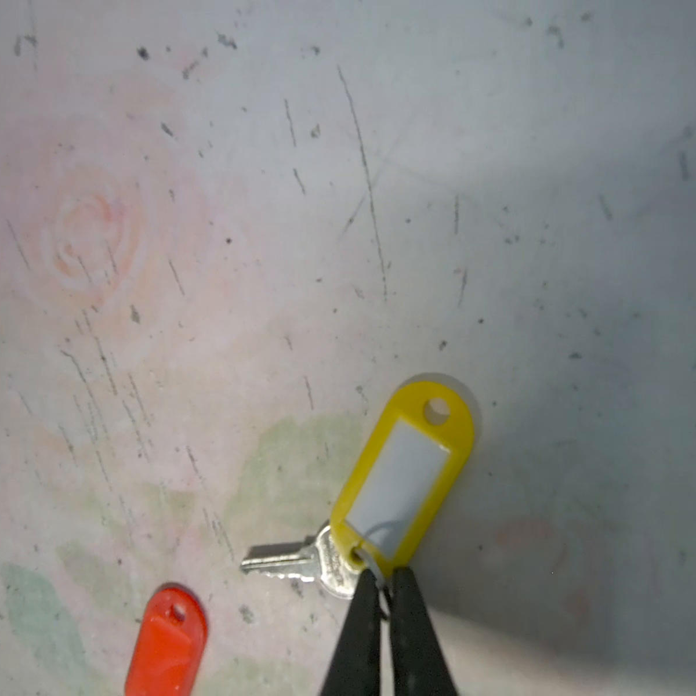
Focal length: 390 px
how far apart the red-tagged key located at (173,624) and the yellow tag located at (413,457)
9.4 cm
Estimate the yellow tag's real width, not how big it looks in the image.
2.2 cm
Measure the yellow tag for me, longest side.
5.0 cm
